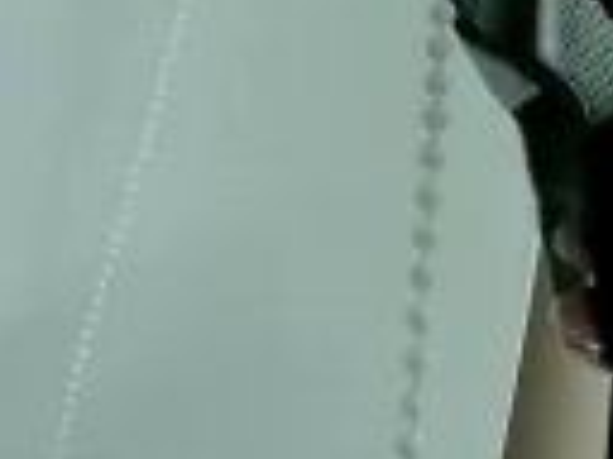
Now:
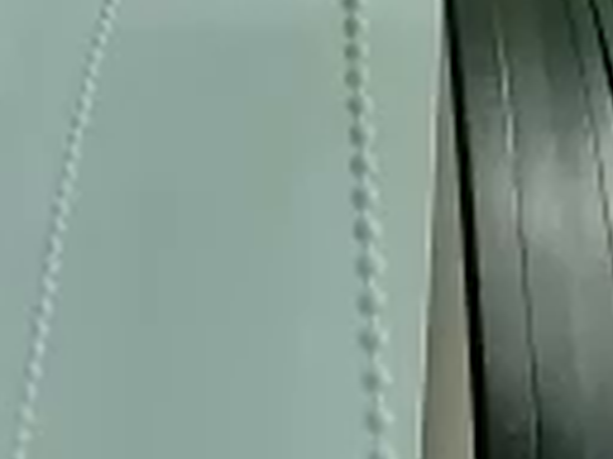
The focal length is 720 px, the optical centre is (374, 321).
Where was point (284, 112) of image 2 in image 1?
out of view
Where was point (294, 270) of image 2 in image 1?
out of view
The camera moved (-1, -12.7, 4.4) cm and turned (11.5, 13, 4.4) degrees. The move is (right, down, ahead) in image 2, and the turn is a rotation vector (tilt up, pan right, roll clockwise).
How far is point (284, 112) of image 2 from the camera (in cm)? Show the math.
Match in image 1: out of view, so can't triangulate
Depth ~ 28.7 cm
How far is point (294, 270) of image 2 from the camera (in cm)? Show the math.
Match in image 1: out of view, so can't triangulate
Depth ~ 27.2 cm
